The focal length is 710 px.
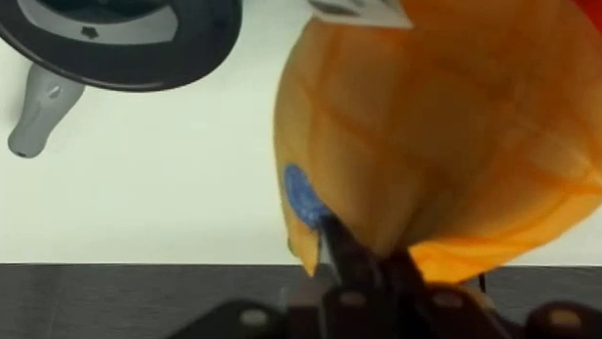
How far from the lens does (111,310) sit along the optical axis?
3.794 feet

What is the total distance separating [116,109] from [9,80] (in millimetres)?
59

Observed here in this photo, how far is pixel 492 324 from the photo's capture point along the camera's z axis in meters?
0.12

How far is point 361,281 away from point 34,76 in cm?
25.3

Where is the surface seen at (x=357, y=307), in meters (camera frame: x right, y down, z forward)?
(0.010, 0.024, 0.127)

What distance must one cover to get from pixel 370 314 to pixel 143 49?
195mm

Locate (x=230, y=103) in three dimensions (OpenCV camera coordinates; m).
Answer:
(-0.038, -0.035, 0.371)

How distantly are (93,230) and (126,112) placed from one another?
0.16 meters

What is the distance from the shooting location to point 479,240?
0.14 metres

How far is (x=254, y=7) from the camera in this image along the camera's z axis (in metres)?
0.31

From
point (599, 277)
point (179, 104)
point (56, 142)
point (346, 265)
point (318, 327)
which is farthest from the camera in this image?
point (599, 277)

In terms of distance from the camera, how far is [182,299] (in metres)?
1.14

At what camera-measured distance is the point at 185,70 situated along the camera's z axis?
30.1 centimetres

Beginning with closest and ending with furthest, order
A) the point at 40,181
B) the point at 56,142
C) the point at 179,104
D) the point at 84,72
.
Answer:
the point at 84,72 → the point at 179,104 → the point at 56,142 → the point at 40,181

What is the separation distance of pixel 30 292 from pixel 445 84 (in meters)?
1.21

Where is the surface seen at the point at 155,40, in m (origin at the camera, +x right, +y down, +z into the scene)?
(-0.059, -0.052, 0.281)

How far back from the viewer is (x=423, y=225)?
141 mm

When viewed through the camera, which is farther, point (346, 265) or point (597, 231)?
point (597, 231)

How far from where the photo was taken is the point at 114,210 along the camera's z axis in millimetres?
479

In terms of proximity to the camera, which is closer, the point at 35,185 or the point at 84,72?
the point at 84,72

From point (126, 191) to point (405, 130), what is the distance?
1.130ft

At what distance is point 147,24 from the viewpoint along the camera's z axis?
0.894 ft

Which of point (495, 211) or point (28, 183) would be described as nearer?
point (495, 211)
